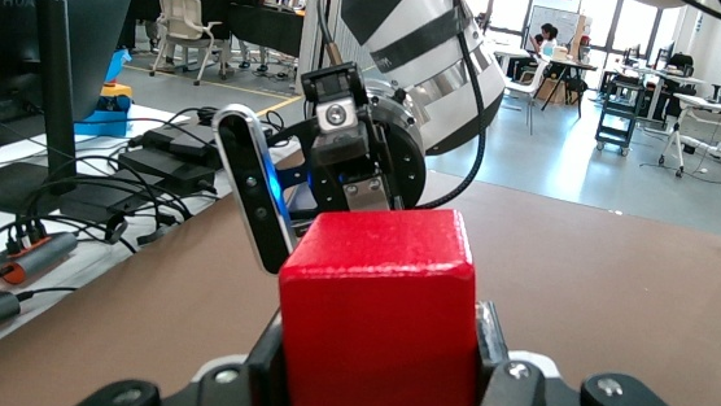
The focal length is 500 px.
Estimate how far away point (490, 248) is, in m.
0.968
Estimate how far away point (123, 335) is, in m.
0.579
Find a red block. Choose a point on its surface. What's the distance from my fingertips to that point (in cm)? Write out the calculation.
Where the fingertips would meet: at (387, 328), depth ≈ 16.4 cm
Red block: at (376, 284), depth ≈ 12.3 cm
Ahead = object depth − fingertip depth = 12.3 − 16.4 = -4.1 cm
Right of the fingertips ≈ 0.0 cm
Down from the fingertips ≈ -2.6 cm
Total distance = √(ahead² + right² + down²) = √((-4.1)² + 0.0² + (-2.6)²) = 4.9 cm
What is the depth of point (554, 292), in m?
0.849
